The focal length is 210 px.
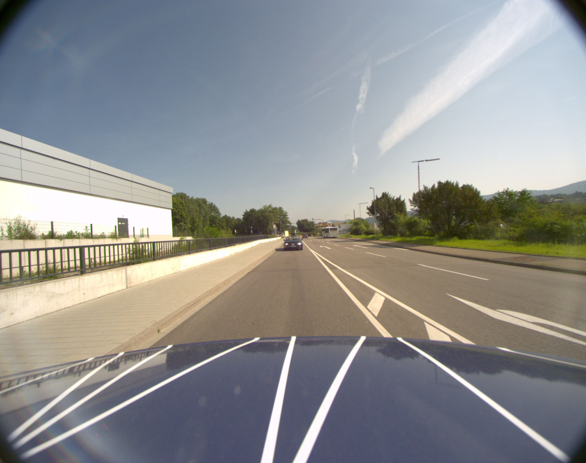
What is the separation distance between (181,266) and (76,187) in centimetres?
1564

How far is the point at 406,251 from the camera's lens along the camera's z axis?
16.0 m

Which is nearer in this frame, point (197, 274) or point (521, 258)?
point (197, 274)

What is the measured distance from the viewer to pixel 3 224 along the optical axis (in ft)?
41.0

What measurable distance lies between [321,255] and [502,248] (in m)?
10.7

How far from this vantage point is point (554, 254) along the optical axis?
9.22 m

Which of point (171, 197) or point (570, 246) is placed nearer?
point (570, 246)

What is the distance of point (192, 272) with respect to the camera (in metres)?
9.04

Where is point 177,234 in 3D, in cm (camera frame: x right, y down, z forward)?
(-1730, 6, 3040)

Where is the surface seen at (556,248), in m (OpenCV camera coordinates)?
(12.91, 0.72, 10.12)

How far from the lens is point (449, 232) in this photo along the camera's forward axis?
19.8 metres

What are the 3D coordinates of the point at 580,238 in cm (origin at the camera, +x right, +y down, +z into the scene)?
(1501, 27, 1078)

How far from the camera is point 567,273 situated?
22.5 ft

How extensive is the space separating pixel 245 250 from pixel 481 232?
20611mm

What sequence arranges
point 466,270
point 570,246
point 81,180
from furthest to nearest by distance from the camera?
point 81,180 → point 570,246 → point 466,270

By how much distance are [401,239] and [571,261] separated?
18.0 meters

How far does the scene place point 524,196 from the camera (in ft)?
108

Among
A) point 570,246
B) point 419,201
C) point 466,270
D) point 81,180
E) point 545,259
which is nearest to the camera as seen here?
point 466,270

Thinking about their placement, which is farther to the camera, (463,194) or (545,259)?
(463,194)

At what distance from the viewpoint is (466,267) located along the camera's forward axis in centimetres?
904

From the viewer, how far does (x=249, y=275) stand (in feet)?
28.4

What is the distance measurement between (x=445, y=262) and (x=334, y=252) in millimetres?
7961

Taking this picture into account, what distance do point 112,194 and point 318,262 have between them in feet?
68.5
